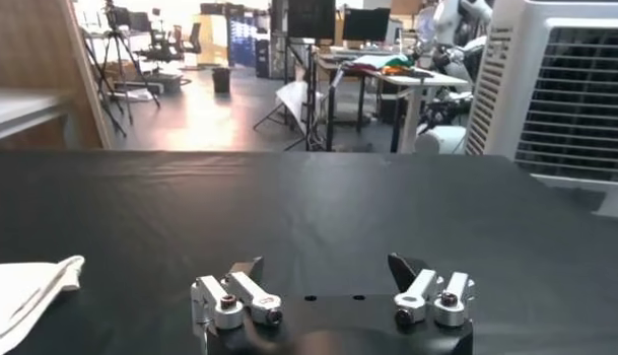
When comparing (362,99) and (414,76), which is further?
(362,99)

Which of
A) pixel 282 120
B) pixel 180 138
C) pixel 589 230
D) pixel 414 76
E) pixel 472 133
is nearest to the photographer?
pixel 589 230

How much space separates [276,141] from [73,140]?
2.122 m

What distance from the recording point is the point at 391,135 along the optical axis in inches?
135.38

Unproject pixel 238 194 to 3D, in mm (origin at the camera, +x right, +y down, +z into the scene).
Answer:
(-103, 25, 491)

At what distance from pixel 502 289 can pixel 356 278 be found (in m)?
0.147

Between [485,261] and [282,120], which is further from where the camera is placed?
[282,120]

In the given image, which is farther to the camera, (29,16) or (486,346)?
(29,16)

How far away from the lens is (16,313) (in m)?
0.280

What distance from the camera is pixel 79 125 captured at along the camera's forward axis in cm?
117.7

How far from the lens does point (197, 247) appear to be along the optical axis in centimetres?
37.7

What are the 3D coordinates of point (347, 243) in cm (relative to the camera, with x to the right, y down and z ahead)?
(4.6, 7.9, 39.2)

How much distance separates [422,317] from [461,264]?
0.804 ft

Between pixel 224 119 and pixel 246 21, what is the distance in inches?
127.95

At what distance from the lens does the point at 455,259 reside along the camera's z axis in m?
0.372

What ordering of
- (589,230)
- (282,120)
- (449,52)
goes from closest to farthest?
(589,230), (449,52), (282,120)

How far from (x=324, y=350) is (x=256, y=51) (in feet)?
22.439

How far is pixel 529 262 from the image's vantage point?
1.215ft

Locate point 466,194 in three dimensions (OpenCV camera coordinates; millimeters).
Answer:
(244, 26, 514)

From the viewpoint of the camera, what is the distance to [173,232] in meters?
0.401

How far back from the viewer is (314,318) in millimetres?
150

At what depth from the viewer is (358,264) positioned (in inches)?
14.20

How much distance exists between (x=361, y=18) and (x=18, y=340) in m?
4.085
